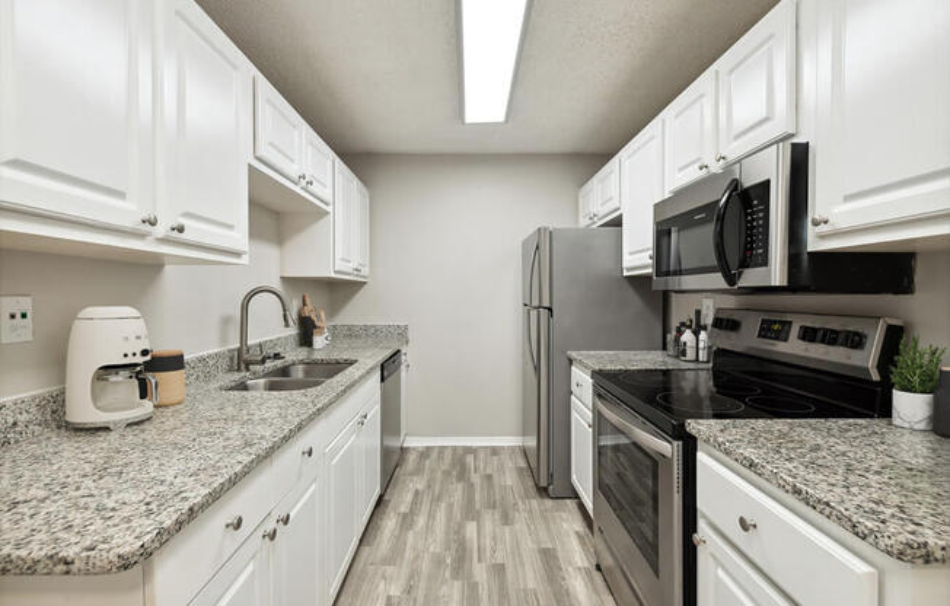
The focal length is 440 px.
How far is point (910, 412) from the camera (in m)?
1.129
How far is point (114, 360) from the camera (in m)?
1.190
